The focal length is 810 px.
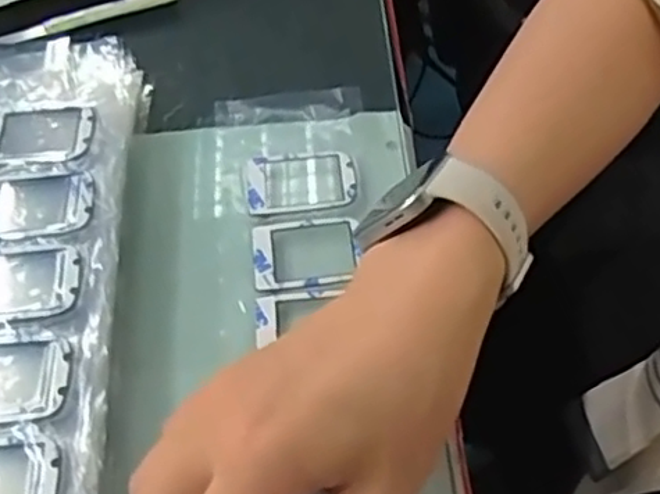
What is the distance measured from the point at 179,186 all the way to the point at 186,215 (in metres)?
0.017

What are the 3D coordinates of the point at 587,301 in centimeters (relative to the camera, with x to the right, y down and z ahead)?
(14.6, 3.1, 46.3)

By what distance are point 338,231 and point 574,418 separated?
0.631 ft

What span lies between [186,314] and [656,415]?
204 millimetres

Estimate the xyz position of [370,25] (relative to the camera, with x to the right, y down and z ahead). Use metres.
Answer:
(0.026, -0.143, 0.521)

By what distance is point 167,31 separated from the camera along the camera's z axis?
48.1 centimetres

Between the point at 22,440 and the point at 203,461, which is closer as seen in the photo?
the point at 203,461

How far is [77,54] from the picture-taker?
1.293ft

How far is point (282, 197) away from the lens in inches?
15.02

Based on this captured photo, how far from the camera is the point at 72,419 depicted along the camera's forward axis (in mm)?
286

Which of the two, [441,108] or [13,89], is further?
[441,108]

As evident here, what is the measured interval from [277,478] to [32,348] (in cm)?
12.3

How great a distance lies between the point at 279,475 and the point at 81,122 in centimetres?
21.0

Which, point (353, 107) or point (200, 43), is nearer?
point (353, 107)

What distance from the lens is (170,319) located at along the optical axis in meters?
0.352

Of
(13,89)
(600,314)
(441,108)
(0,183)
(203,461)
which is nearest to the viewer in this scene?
(203,461)

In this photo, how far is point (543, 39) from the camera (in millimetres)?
354

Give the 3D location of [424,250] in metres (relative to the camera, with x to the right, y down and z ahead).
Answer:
(0.032, 0.001, 0.274)

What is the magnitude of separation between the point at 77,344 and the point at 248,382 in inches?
3.46

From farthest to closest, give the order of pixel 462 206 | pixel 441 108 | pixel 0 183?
pixel 441 108
pixel 0 183
pixel 462 206

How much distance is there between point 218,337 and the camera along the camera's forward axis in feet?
1.136

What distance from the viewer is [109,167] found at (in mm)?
359

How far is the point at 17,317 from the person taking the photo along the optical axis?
31.1cm
